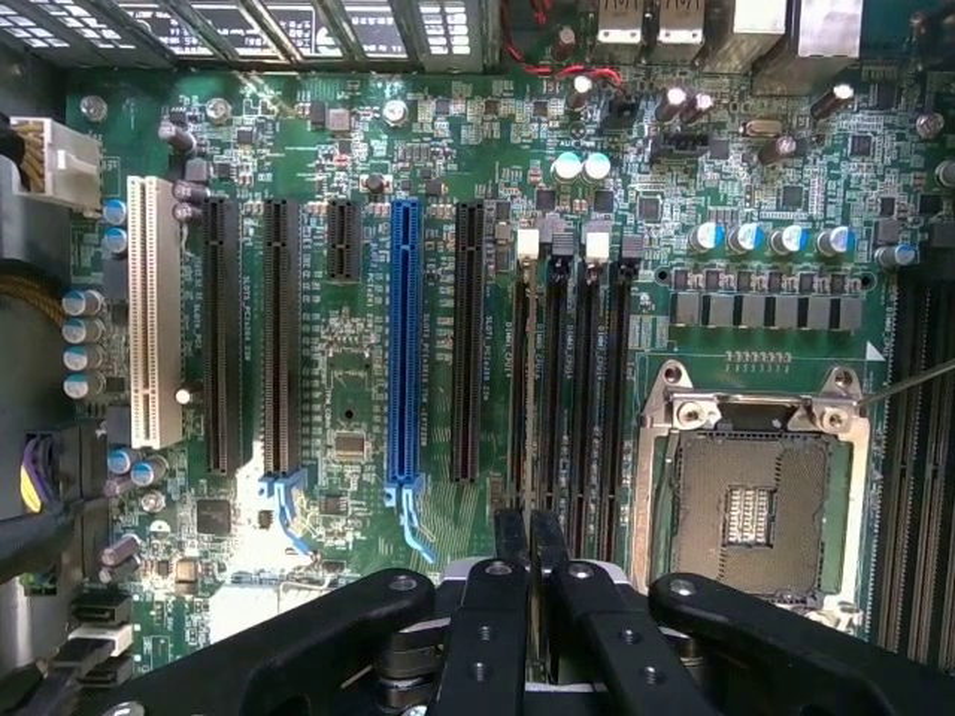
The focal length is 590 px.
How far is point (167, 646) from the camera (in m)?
0.20
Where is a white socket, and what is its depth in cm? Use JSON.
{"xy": [152, 306], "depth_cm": 18.1}
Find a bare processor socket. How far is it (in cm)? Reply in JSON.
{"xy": [754, 500], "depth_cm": 19.4}
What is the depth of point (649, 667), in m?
0.08
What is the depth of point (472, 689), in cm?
7.2
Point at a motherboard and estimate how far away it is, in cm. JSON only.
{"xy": [358, 403], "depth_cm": 19.7}
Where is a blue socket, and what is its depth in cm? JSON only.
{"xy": [403, 343], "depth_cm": 18.8}
